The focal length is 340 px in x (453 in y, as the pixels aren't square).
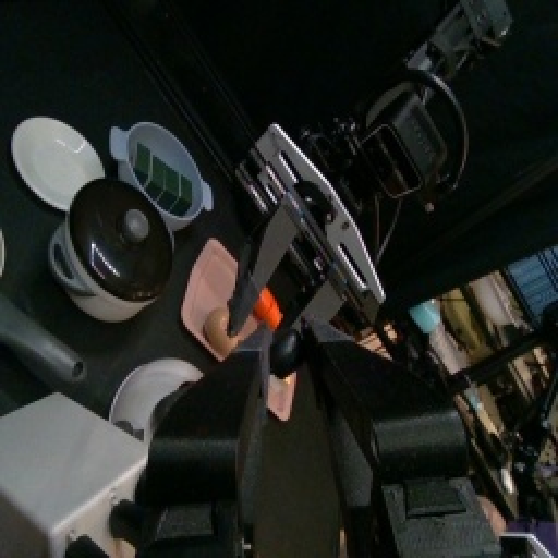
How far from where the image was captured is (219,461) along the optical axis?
0.070 m

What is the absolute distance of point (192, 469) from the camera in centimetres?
6.9

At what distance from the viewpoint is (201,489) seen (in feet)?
0.227

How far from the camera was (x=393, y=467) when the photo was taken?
7.0 cm

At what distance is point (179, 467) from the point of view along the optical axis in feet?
0.228

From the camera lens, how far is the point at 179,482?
0.069 metres

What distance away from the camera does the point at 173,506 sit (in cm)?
6.9

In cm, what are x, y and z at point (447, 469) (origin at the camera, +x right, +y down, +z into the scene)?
(3.5, 2.9, 7.1)

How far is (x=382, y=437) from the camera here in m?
0.071

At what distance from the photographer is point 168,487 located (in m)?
0.069
